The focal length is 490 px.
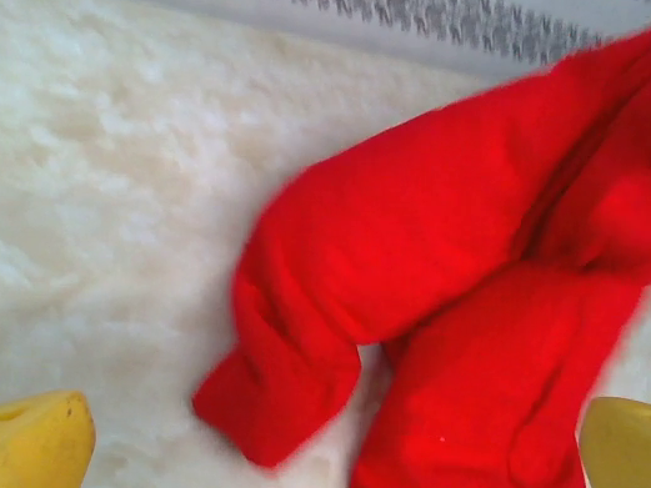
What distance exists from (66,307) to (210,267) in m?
0.09

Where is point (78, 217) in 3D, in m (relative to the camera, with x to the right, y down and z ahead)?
(-0.157, -0.017, 0.313)

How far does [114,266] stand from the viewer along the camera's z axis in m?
0.30

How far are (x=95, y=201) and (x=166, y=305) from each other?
90mm

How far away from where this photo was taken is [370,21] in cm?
59.8

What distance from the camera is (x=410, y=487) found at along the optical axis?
0.25m

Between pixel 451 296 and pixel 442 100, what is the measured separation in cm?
40.4

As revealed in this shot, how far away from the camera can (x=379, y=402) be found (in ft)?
1.02

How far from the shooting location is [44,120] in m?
0.35

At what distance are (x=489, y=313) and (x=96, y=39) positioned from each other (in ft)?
1.30

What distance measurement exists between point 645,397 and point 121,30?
0.57 metres

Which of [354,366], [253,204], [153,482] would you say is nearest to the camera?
[153,482]

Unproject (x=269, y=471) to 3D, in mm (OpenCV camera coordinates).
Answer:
(-30, 120, 260)

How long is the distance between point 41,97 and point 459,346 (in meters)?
0.34

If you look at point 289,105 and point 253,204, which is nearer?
point 253,204

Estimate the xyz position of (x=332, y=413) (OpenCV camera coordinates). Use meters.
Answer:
(0.004, 0.089, 0.257)

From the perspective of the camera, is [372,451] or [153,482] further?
[372,451]

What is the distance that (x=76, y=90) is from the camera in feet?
1.25

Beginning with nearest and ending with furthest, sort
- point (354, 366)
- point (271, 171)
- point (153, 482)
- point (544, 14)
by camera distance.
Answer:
point (153, 482) → point (354, 366) → point (271, 171) → point (544, 14)

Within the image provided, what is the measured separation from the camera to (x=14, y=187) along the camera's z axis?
0.31 meters

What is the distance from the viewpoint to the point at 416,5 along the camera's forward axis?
1.964ft

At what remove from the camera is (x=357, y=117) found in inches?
20.18
